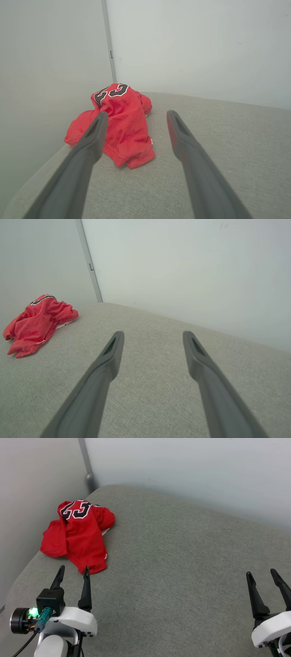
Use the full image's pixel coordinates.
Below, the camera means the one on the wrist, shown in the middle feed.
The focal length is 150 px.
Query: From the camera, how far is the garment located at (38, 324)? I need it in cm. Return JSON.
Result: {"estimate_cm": 37.4}
